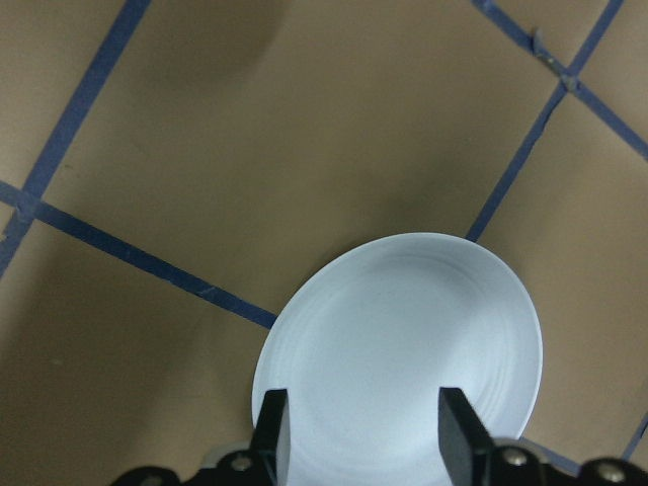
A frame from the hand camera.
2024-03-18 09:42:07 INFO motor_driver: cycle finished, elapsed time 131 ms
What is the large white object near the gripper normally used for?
Serving or holding food.
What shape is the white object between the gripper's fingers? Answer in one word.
Round
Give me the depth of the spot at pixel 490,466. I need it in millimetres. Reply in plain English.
Roughly 109 mm from the viewpoint.
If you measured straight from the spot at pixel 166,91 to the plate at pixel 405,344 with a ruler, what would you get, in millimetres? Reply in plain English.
Around 235 mm, point to point.
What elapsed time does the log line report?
The log line reports an elapsed time of 131 ms.
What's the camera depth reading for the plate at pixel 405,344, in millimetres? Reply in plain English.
Depth: 343 mm.
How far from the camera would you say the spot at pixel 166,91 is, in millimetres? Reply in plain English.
That's 284 mm.
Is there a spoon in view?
No, there's no spoon.
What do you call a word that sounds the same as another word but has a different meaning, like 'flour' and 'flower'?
A word like that is called a homophone.
